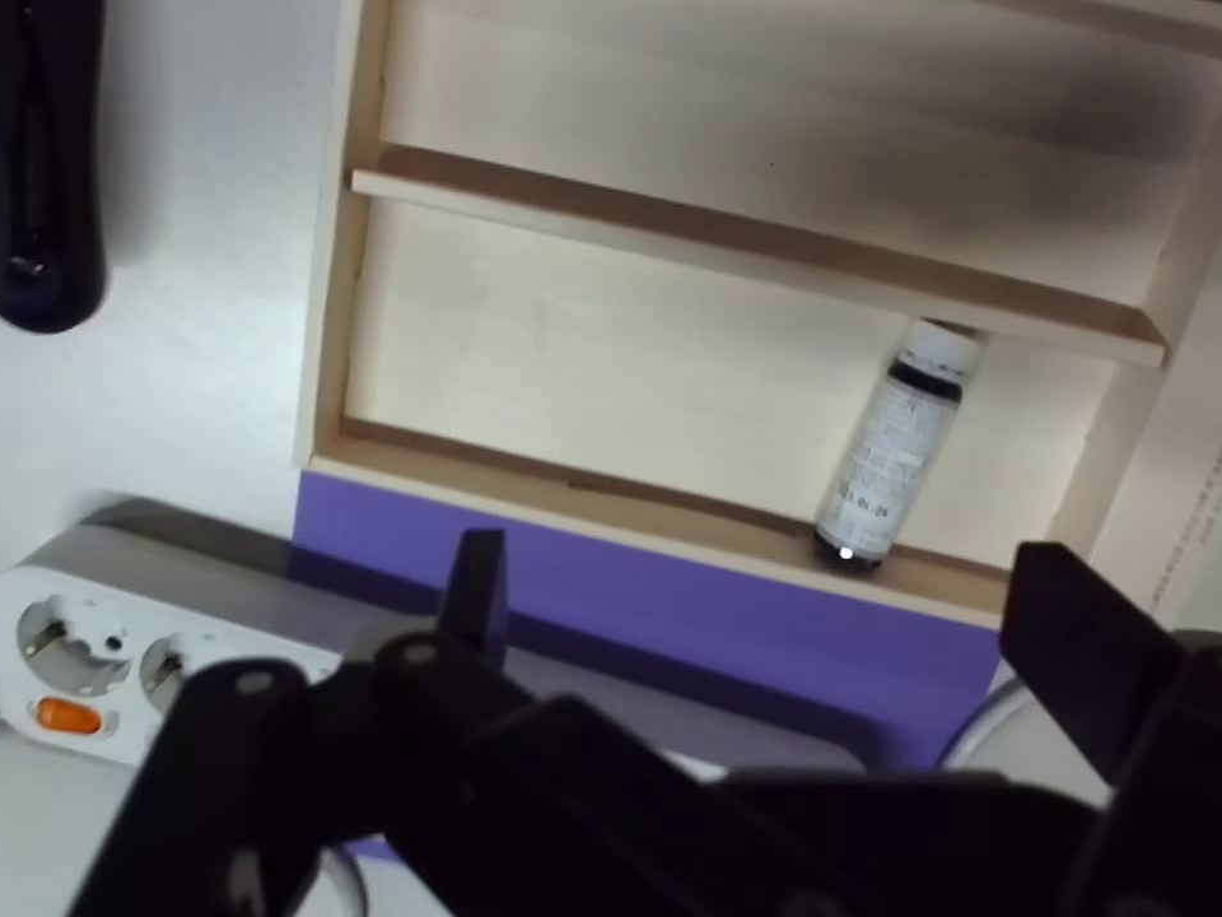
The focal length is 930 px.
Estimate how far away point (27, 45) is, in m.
0.26
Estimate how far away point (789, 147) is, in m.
0.28
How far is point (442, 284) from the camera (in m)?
0.30
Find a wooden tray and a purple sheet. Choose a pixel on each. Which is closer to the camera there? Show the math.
Wooden tray: at (663, 192), depth: about 28.9 cm
Purple sheet: at (884, 664), depth: about 34.5 cm
Compare the depths: 28.9 < 34.5
Closer: wooden tray
